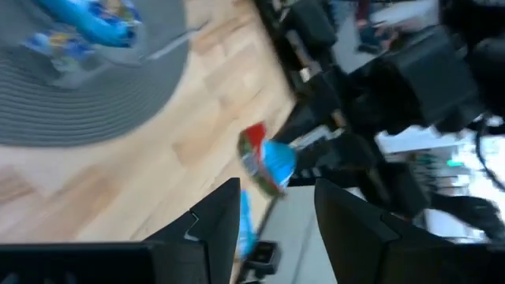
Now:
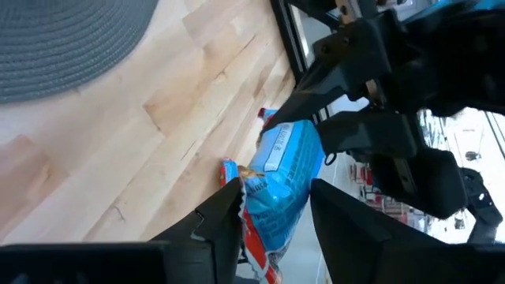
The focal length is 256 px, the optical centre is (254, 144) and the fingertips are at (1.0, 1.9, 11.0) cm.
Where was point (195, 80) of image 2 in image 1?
[212, 124]
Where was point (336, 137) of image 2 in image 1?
[312, 157]
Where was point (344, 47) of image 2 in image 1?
[310, 93]
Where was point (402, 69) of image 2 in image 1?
[351, 104]
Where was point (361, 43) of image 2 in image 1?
[318, 89]
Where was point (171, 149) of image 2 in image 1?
[193, 179]
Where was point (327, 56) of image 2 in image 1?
[301, 99]
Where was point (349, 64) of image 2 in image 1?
[314, 104]
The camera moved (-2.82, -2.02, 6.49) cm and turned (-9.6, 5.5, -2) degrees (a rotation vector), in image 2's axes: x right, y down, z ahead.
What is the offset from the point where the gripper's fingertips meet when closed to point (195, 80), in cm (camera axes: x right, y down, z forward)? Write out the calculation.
Same point in image 1: (212, 124)
Lens distortion: small
With the camera's turn undone = (212, 124) rotated by (9.6, -5.5, 2) degrees = (186, 77)
Parallax in x = 186 - 195 = -9 px, too small to triangulate
Estimated depth: about 33.2 cm
Right of the camera = (x - centre x) * depth / focal length = (195 - 254) * 33.2 / 256 = -7.7 cm
Down from the camera = (y - centre y) * depth / focal length = (80 - 144) * 33.2 / 256 = -8.3 cm
From the fingertips = (right, down, depth) - fingertips = (-7.7, -8.3, 33.2) - (1.0, 1.9, 11.0) = (-8.7, -10.2, 22.2) cm
Between the fingers? no
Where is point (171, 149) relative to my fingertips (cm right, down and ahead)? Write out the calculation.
Same point in image 1: (193, 179)
Lens distortion: small
With the camera's turn undone = (193, 179) rotated by (9.6, -5.5, 2) degrees = (166, 134)
Parallax in y = 134 - 149 = -15 px
Pixels from centre = 134 - 144 = -10 px
Depth = (focal length * move down - pixels from centre * move ahead) / parallax = (256 * (-2.02) - (-10) * 6.49) / (-15) = (-517.12 - (-64.9)) / (-15) = -452.22 / (-15) = 30.1 cm
Right of the camera = (x - centre x) * depth / focal length = (171 - 254) * 30.1 / 256 = -9.8 cm
Down from the camera = (y - centre y) * depth / focal length = (149 - 144) * 30.1 / 256 = 0.6 cm
From the fingertips = (right, down, depth) - fingertips = (-9.8, 0.6, 30.1) - (1.0, 1.9, 11.0) = (-10.8, -1.3, 19.1) cm
Between the fingers? no
